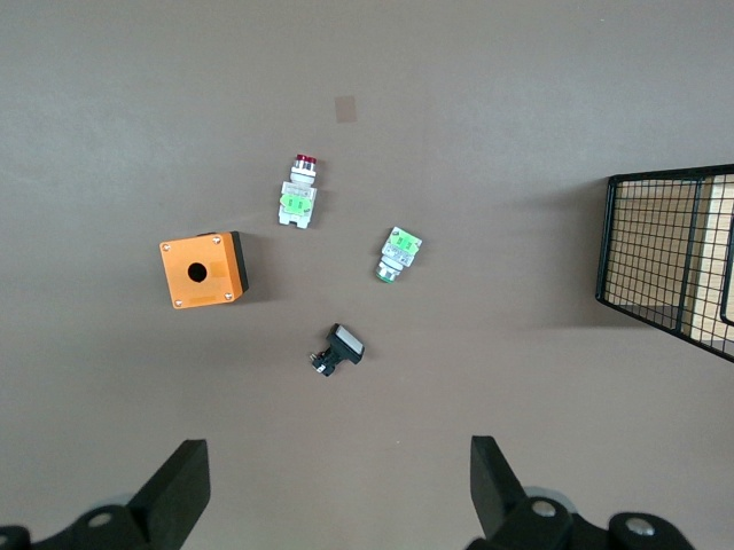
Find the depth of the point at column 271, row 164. Measured from the camera, the point at column 271, row 164 is 21.0 inches away.
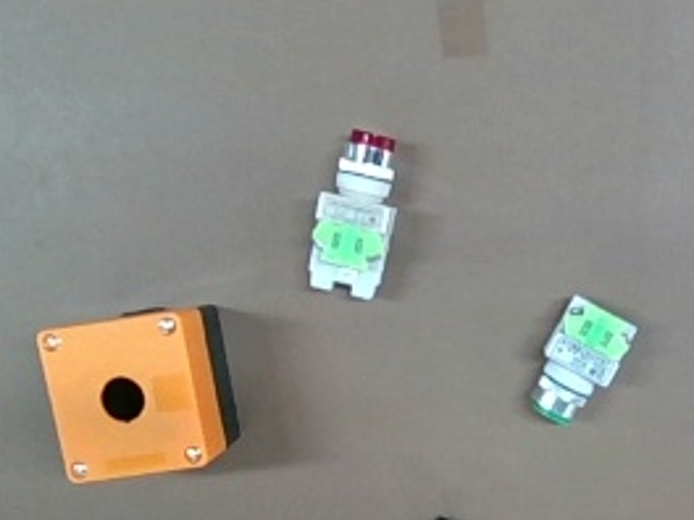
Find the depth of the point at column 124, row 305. Measured from the camera, the point at column 124, row 305 is 22.8 inches away.
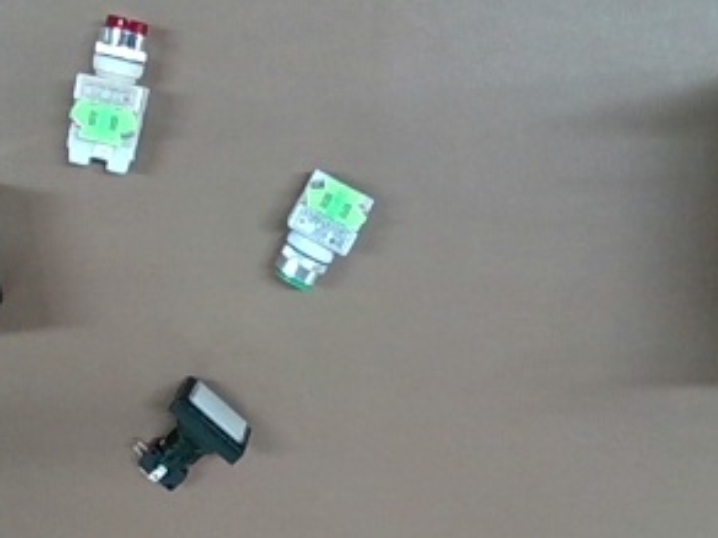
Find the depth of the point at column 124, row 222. Measured from the camera, the point at column 124, row 222 is 21.4 inches away.
